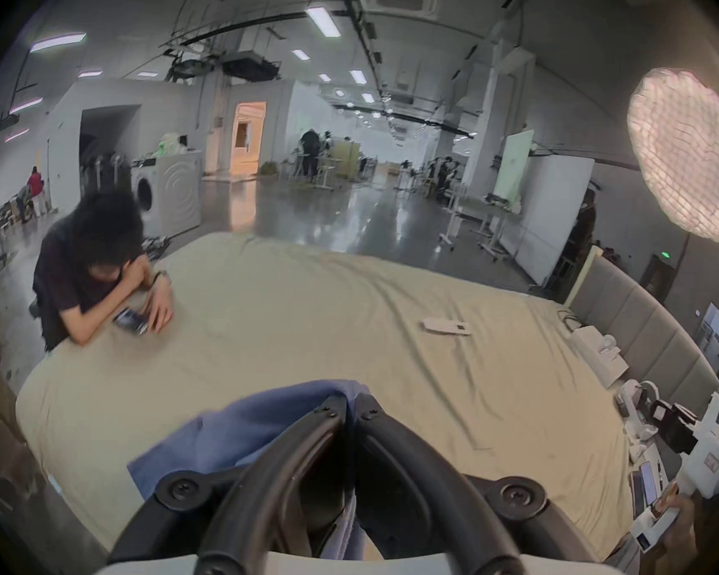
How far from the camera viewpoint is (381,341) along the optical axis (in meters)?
0.593

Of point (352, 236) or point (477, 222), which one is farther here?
point (477, 222)

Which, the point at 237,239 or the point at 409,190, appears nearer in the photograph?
the point at 237,239

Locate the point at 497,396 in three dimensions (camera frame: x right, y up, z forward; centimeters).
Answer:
(33.8, -26.5, 47.9)

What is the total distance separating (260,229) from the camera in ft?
8.511

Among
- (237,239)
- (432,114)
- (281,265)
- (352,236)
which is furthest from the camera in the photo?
(432,114)

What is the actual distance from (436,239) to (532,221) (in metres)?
1.571

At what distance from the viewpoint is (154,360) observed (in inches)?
15.03

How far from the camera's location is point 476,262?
2845 millimetres

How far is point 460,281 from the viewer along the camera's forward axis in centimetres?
100.9

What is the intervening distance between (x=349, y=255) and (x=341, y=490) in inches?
37.84

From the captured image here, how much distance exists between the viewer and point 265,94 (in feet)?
16.196

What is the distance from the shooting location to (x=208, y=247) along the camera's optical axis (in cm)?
87.3

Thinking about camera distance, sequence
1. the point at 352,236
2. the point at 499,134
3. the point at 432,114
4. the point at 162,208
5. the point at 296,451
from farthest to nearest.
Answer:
the point at 432,114 > the point at 499,134 > the point at 352,236 > the point at 162,208 > the point at 296,451

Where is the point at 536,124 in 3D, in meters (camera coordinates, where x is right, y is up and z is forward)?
(4.539, 4.251, 4.045)

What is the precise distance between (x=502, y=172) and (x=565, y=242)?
7.493ft

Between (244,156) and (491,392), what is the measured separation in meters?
7.897

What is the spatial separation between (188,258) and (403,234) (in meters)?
2.895

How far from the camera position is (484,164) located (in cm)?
480.5

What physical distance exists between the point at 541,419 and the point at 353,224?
3.161m

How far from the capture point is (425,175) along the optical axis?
605.5 cm

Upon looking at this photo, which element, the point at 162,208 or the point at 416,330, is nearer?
the point at 416,330

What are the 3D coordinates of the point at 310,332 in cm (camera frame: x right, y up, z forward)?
(-12.1, -11.2, 57.3)
